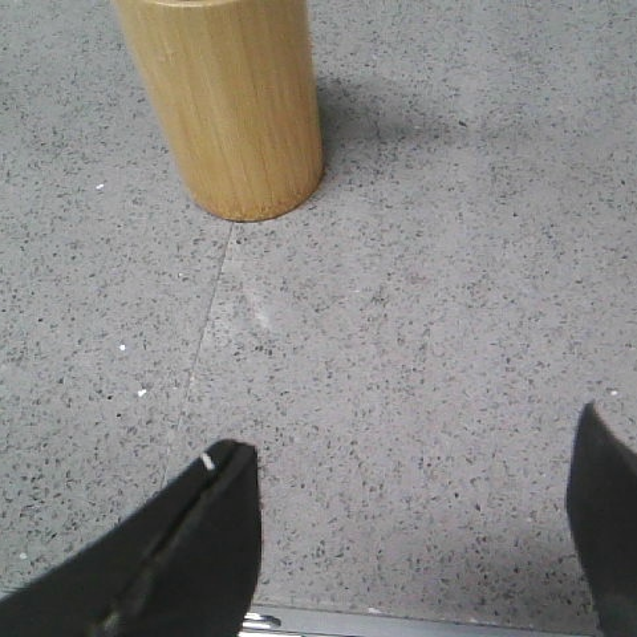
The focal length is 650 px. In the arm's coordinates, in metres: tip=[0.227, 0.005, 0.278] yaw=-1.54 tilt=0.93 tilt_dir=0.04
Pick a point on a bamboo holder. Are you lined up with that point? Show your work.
Bamboo holder: at (226, 69)
Spot straight below the gripper: (421, 618)
Gap right in the picture ≈ -0.073 m
Gap up in the picture ≈ 0.191 m
Picture right, in the arm's axes = (cos(yaw), sin(yaw)) = (cos(-1.54), sin(-1.54)) = (0.031, -1.000)
Picture up, in the arm's axes = (-sin(yaw), cos(yaw)) = (1.000, 0.031)
Move = gap right × picture right + gap up × picture up = -0.073 × (0.031, -1.000) + 0.191 × (1.000, 0.031) = (0.189, 0.079) m
Goal = tip + move = (0.227, 0.005) + (0.189, 0.079) = (0.416, 0.084) m
Length of the move = √(0.189² + 0.079²) = 0.205 m
Lined up (within 0.02 m)? 0.205 ≥ 0.02, so no
